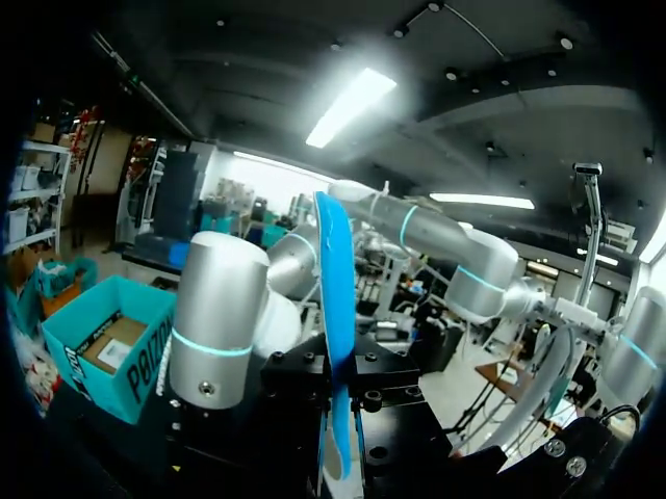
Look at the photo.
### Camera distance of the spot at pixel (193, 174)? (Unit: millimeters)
It's roughly 1341 mm from the lens.

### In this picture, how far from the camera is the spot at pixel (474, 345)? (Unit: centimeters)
The camera is 297.0 cm from the spot at pixel (474, 345).

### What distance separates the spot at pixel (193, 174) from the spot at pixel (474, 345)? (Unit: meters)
Around 4.328 m.

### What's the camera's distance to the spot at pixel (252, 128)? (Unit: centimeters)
The spot at pixel (252, 128) sits about 388.4 cm away.

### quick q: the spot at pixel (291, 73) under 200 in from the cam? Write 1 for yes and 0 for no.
1

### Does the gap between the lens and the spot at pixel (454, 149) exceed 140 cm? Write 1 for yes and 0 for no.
1

